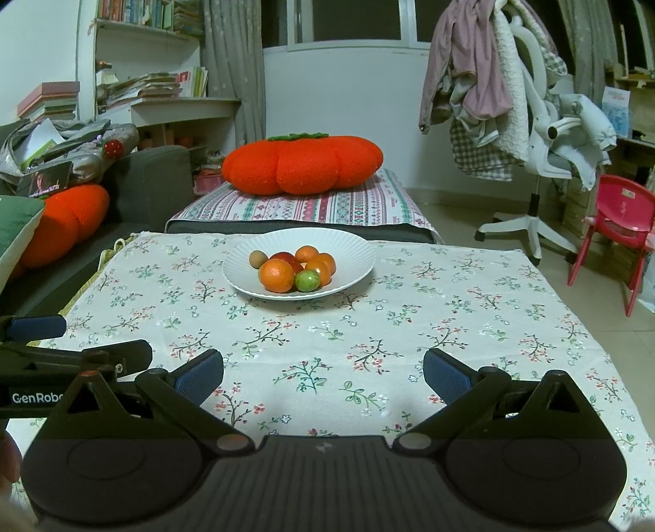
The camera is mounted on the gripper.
(1) How far is the point at <231, 257> from where the picture was taken?
Solution: About 44.2 centimetres.
(2) Tell me the distance from the viewpoint to the point at <358, 150>.
Solution: About 61.5 centimetres.
(3) In three-dimensional space, how far apart are the point at <439, 86> and the point at <231, 257>?
Solution: About 111.4 centimetres.
(4) Can you tell if the point at <434, 100> is more than 200 centimetres away from the camera? (Y/N)
Solution: N.
(5) Which is closer to where the photo was taken from, the point at <437, 327> or the point at <398, 381>?
Solution: The point at <398, 381>.
(6) Please tell me whether the point at <181, 231> or the point at <439, 86> is farther from the camera.
Solution: The point at <439, 86>.
(7) Roughly how far is the point at <398, 381> from the point at <358, 150> in the actual scene?
Solution: About 48.8 centimetres.
